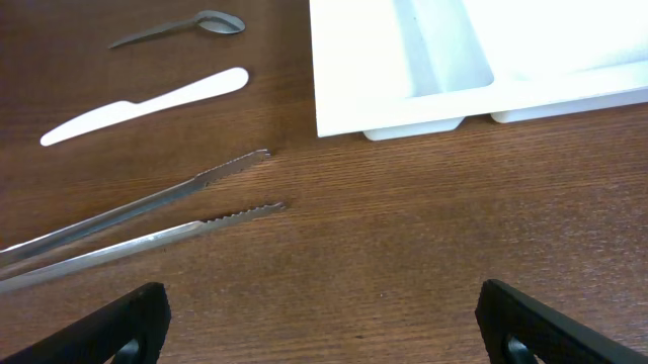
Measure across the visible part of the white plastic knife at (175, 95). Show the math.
Actual size: about 17.4 cm
Opposite edges: (44, 134), (248, 75)
Size in pixels = sqrt((248 - 44)^2 + (134 - 75)^2) = 212 px
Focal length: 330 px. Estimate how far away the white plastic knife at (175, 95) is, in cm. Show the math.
Distance = focal length * actual size / size in pixels = 330 * 17.4 / 212 = 27.1 cm
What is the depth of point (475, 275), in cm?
16.6
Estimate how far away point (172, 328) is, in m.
0.178
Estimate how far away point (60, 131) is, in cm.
26.2
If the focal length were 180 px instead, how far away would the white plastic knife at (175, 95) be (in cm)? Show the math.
Distance = focal length * actual size / size in pixels = 180 * 17.4 / 212 = 14.8 cm
